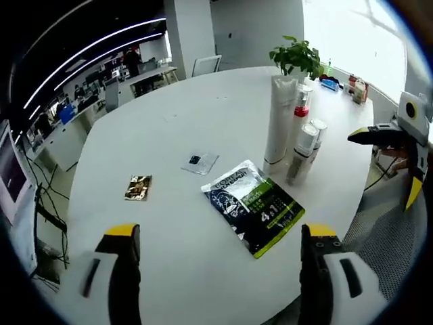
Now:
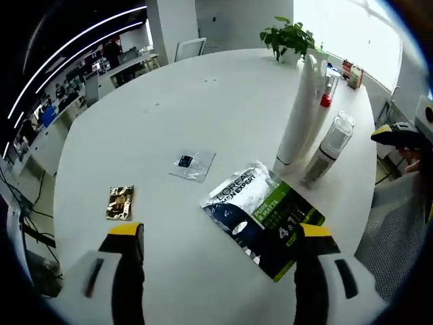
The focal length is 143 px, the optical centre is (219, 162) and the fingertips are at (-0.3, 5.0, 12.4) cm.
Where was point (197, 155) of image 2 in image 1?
[205, 156]
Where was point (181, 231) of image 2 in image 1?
[185, 210]
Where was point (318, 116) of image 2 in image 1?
[294, 125]
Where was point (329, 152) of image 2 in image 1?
[300, 151]
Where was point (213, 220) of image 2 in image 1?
[210, 202]
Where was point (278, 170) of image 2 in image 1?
[266, 170]
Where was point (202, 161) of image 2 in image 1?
[208, 160]
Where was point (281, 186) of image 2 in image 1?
[267, 181]
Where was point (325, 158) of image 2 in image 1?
[298, 156]
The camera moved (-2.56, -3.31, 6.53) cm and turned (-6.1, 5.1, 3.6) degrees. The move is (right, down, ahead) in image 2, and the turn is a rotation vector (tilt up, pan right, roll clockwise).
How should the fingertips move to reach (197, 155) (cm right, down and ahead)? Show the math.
In image 1: (205, 156)
Lens distortion: small
With the camera's turn undone = (205, 156) rotated by (6.1, -5.1, -3.6) degrees = (191, 142)
Disparity in y = 142 − 155 = -13 px
Pixels from centre = 142 − 162 = -20 px
Depth = (focal length × move down − pixels from centre × move ahead) / disparity = (143 × (-3.31) − (-20) × 6.53) / (-13) = (-473.33 − (-130.6)) / (-13) = -342.73 / (-13) = 26.4 cm
Right of the camera = (x − centre x) × depth / focal length = (197 − 219) × 26.4 / 143 = -4.1 cm
Down from the camera = (y − centre y) × depth / focal length = (155 − 162) × 26.4 / 143 = -1.3 cm
From the fingertips = (right, down, depth) − fingertips = (-4.1, -1.3, 26.4) − (-0.3, 5.0, 12.4) = (-3.8, -6.3, 14.0) cm
If I closed now, would that point be between the fingertips? no
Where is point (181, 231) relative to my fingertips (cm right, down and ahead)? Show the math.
In image 1: (185, 210)
Lens distortion: too large to triangulate
Depth ≈ 17.6 cm
Right of the camera ≈ -5.2 cm
Down from the camera ≈ 9.6 cm
From the fingertips = (right, down, depth) − fingertips = (-5.2, 9.6, 17.6) − (-0.3, 5.0, 12.4) = (-4.9, 4.6, 5.2) cm
If I closed now, would that point be between the fingertips? no
